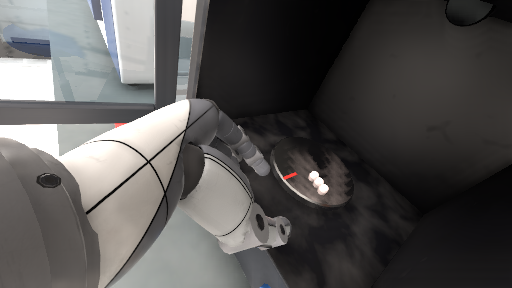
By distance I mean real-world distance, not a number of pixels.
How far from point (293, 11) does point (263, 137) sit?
0.179 m

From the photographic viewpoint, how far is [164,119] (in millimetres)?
87

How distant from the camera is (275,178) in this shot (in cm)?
27.5

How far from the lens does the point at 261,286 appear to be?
212 mm

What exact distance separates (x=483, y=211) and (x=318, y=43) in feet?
0.939

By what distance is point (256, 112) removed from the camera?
0.364 m

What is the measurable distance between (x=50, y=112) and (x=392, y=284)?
1.257ft

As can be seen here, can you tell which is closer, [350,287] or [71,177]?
[71,177]

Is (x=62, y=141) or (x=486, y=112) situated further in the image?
(x=62, y=141)

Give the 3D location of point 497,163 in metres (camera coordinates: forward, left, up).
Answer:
(0.249, -0.298, -0.024)

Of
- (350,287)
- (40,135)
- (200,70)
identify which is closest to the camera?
(350,287)

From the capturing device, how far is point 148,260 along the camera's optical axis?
0.240 metres

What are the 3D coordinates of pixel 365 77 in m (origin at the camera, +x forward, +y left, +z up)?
(0.349, -0.189, 0.115)

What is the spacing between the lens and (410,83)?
0.302 m

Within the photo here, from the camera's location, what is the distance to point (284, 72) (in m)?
0.331

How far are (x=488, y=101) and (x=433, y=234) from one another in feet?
0.582

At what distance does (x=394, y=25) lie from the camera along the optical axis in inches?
11.95

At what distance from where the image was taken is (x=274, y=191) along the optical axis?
10.16 inches

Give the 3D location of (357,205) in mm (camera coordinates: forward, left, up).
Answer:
(288, -144, -88)

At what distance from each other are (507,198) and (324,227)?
0.520 feet

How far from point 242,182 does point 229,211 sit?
1.4cm

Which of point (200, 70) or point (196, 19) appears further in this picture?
point (200, 70)

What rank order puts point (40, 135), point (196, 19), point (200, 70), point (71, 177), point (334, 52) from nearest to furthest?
1. point (71, 177)
2. point (196, 19)
3. point (200, 70)
4. point (334, 52)
5. point (40, 135)
